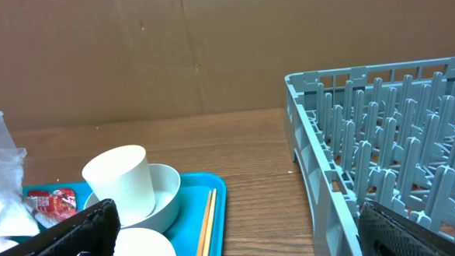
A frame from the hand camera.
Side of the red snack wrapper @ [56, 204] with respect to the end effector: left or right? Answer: Left.
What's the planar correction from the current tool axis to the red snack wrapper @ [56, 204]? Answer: Shift 246 mm left and 170 mm down.
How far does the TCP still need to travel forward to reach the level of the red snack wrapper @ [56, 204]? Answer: Roughly 186 mm ahead of the tips.
